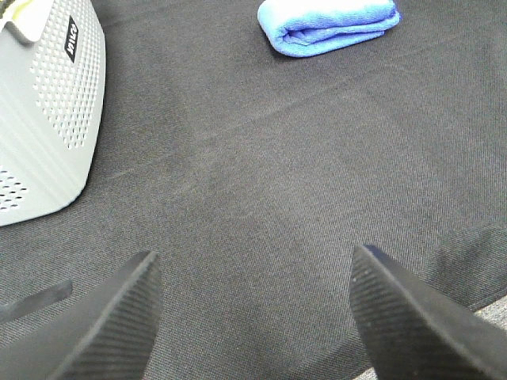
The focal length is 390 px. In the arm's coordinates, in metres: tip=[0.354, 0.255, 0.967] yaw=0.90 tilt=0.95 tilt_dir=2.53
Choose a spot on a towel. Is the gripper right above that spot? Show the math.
Towel: pixel (302, 28)
Going straight down, the gripper lands at: (266, 373)
Offset right in the picture ≈ 0.052 m
Offset up in the picture ≈ 0.381 m
Picture right, in the arm's axes = (cos(yaw), sin(yaw)) = (cos(0.90), sin(0.90)) = (0.622, 0.783)
Picture up, in the arm's axes = (-sin(yaw), cos(yaw)) = (-0.783, 0.622)
Move = offset right × picture right + offset up × picture up = 0.052 × (0.622, 0.783) + 0.381 × (-0.783, 0.622) = (-0.266, 0.278) m
Target = tip + move = (0.354, 0.255) + (-0.266, 0.278) = (0.088, 0.533) m
Length of the move = √((-0.266)² + 0.278²) = 0.385 m
Lined up (within 0.02 m)? 0.385 ≥ 0.02, so no
